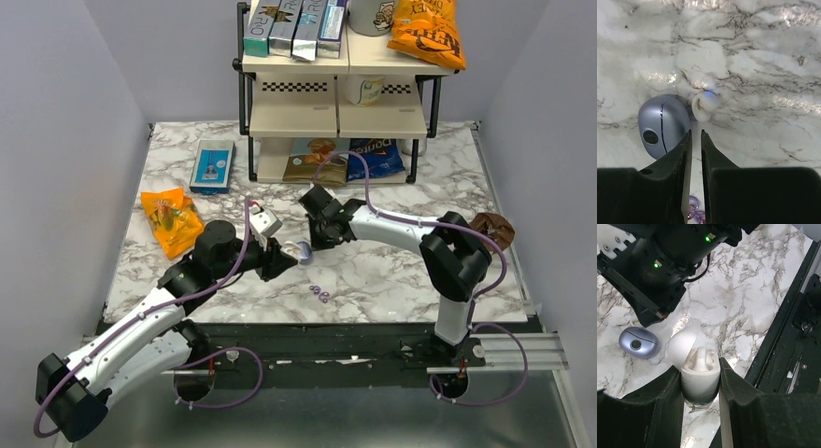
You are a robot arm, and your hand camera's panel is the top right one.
- the charging case at (663, 126) camera distance: 15 centimeters
- depth to the point at (609, 128): 20 centimeters
- the charging case at (663, 126) ↔ the point at (779, 86) distance: 10 centimeters
- closer one (the point at (725, 165), the point at (808, 77)): the point at (725, 165)
- the point at (732, 89) depth (from camera): 16 centimeters
- the point at (783, 75) depth (from camera): 14 centimeters
- camera range to the point at (779, 86): 15 centimeters
- the point at (612, 21) z distance from camera: 15 centimeters
